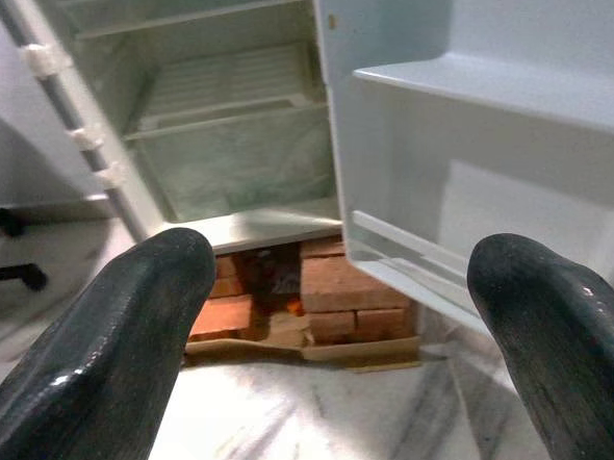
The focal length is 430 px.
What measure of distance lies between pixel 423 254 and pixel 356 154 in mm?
166

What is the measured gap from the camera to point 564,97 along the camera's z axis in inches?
14.50

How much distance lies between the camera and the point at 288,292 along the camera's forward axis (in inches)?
39.36

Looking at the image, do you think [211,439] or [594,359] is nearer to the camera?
[594,359]

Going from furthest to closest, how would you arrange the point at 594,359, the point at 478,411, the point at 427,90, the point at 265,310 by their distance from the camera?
the point at 265,310 > the point at 478,411 > the point at 427,90 > the point at 594,359

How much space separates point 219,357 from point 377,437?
14.40 inches

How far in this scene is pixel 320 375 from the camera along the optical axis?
869 millimetres

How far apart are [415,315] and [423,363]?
3.80 inches

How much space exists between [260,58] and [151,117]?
0.251 m

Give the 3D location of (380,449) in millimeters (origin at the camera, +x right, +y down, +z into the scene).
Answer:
(131, 393, 762)

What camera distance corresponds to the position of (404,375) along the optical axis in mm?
850

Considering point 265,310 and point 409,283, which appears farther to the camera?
point 265,310

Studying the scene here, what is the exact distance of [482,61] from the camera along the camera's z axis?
43.1 centimetres

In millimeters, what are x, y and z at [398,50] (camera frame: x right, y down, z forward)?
(98, -194, 455)

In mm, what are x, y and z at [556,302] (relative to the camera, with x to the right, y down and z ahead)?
(43, 12, 72)

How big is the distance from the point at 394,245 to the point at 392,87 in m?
0.238

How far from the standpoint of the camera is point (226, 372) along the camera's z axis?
899 millimetres

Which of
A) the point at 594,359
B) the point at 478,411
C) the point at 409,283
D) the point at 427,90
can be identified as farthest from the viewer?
the point at 478,411

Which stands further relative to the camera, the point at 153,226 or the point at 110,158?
the point at 153,226

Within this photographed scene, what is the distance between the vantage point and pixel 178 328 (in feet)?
0.285

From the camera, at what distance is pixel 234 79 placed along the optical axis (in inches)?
31.64

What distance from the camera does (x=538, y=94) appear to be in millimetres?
380

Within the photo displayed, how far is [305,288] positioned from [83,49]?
531 millimetres
